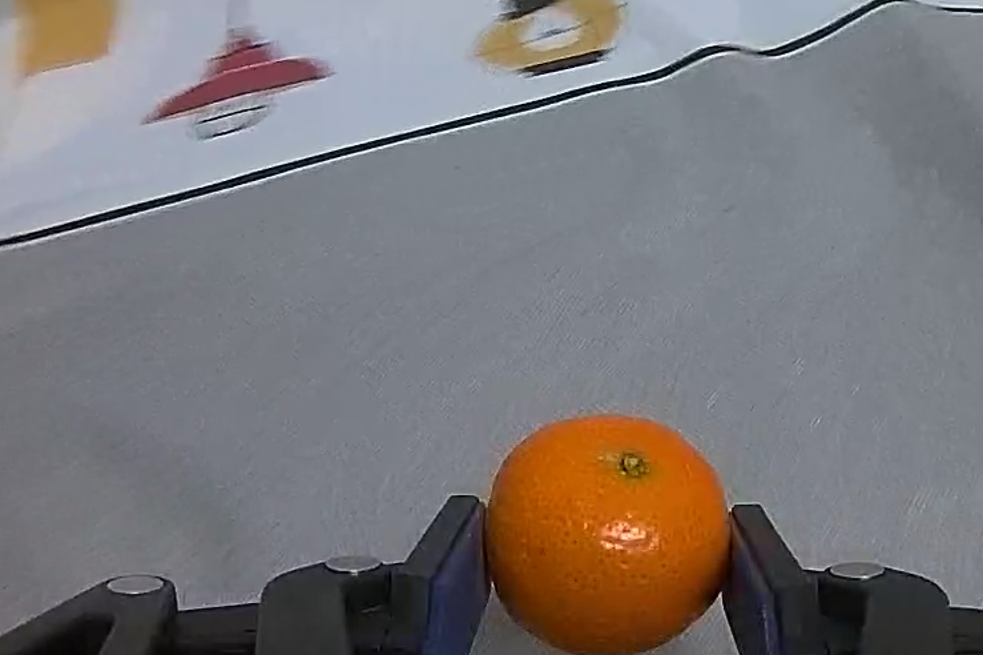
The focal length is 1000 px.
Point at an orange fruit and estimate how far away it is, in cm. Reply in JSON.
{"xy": [605, 519], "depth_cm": 12.5}
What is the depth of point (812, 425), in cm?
23.9
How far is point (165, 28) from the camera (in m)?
0.436
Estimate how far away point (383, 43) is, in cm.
40.7
